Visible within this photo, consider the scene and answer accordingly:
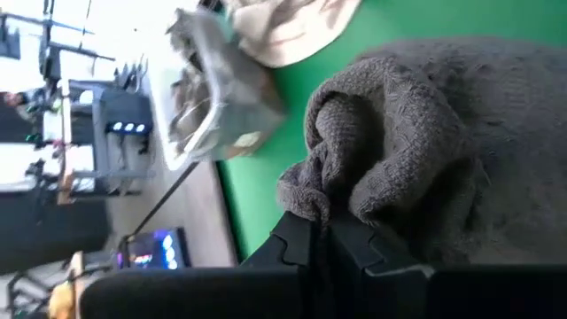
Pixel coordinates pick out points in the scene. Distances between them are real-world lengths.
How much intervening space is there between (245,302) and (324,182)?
0.062m

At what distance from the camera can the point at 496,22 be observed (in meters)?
0.279

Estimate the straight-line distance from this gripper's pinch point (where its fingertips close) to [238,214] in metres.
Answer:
0.515

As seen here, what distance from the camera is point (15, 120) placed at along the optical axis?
3173 mm

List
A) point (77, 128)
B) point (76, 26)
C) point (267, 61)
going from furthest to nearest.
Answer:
point (76, 26) > point (77, 128) > point (267, 61)

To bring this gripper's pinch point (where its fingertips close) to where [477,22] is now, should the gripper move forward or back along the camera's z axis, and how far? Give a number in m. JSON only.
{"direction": "forward", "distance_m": 0.181}

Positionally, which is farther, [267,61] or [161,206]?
[161,206]

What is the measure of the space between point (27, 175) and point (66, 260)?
1.229m

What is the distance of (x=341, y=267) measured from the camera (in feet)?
0.238

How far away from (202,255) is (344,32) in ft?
7.486

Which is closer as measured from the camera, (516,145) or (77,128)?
(516,145)

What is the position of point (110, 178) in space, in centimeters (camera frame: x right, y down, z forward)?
(-180.5, 16.6, 292.0)

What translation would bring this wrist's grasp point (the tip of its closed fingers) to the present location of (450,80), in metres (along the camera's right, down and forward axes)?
(0.060, -0.054, 0.012)

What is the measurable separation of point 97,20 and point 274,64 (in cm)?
437.1

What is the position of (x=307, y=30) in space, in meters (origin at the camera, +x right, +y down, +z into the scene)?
(0.035, -0.213, 0.463)

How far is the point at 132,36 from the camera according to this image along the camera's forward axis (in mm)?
3838

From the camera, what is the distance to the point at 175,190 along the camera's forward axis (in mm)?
2768

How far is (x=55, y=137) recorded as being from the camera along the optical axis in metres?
2.735

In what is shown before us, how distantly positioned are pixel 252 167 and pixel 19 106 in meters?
3.603

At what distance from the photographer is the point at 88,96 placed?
3.117 meters

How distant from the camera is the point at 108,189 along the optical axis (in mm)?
3366

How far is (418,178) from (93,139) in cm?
357.6

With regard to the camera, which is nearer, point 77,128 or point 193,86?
point 193,86

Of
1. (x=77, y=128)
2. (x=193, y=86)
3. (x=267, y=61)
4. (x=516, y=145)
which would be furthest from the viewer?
(x=77, y=128)

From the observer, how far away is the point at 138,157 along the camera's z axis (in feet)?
11.129

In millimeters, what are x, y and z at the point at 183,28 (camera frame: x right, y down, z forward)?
(-153, -200, 426)

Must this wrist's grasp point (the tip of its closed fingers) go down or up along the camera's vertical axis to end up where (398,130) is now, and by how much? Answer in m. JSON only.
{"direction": "up", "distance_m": 0.029}
